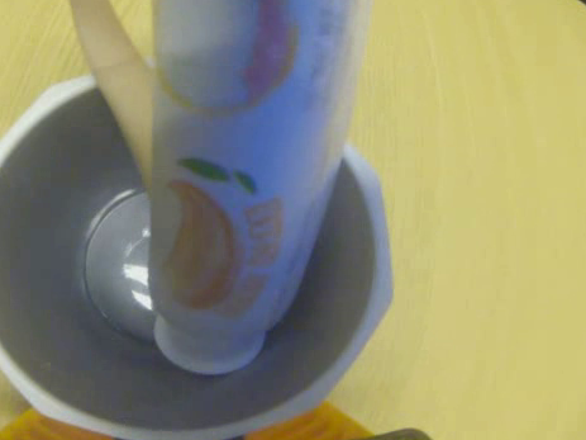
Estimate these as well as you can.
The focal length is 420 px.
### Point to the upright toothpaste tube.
(247, 56)

